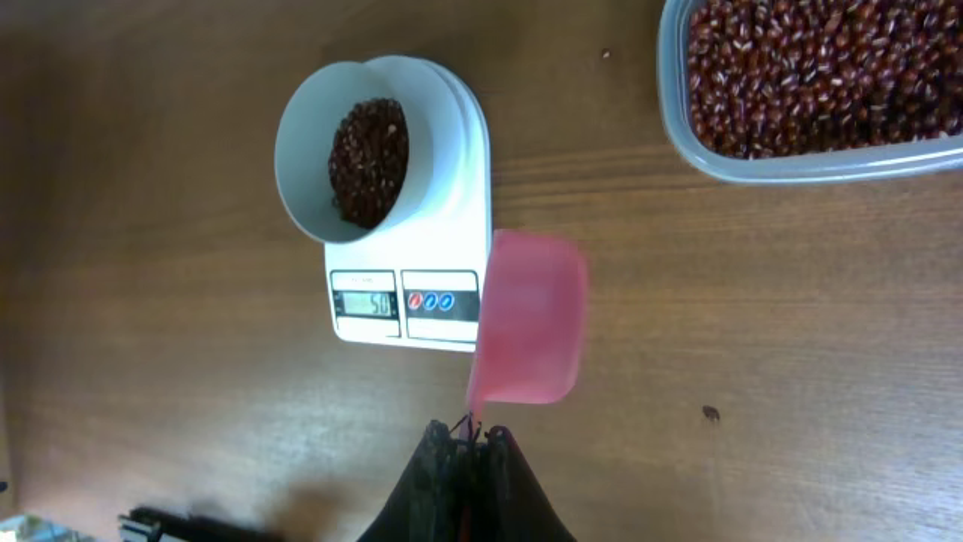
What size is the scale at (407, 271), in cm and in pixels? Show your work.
Real size ≈ 22.3 cm
Opposite edges: (383, 57), (383, 344)
Size in pixels = 344 − 57 = 287 px
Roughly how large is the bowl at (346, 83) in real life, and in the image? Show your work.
Real size ≈ 11.6 cm
Opposite edges: (317, 71), (382, 229)
Size in pixels = √((382 − 317)² + (229 − 71)²) = 171 px
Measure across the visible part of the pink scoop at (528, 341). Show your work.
Real size ≈ 4.2 cm
Opposite edges: (519, 403), (545, 236)
Size in pixels = √((545 − 519)² + (403 − 236)²) = 169 px
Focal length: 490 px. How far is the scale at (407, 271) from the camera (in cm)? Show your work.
Distance = focal length × real size / size in pixels = 490 × 22.3 / 287 = 38.1 cm
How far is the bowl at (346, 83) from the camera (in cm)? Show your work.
Distance = focal length × real size / size in pixels = 490 × 11.6 / 171 = 33.2 cm
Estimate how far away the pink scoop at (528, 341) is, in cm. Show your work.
Distance = focal length × real size / size in pixels = 490 × 4.2 / 169 = 12.2 cm
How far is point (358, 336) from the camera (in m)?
0.417
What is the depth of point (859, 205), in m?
0.267
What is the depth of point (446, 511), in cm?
6.2
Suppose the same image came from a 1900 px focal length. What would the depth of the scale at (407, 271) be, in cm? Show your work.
Distance = focal length × real size / size in pixels = 1900 × 22.3 / 287 = 147.6 cm
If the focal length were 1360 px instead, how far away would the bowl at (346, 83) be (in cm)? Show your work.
Distance = focal length × real size / size in pixels = 1360 × 11.6 / 171 = 92.3 cm
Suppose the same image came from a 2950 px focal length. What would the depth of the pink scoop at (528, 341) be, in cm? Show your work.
Distance = focal length × real size / size in pixels = 2950 × 4.2 / 169 = 73.3 cm
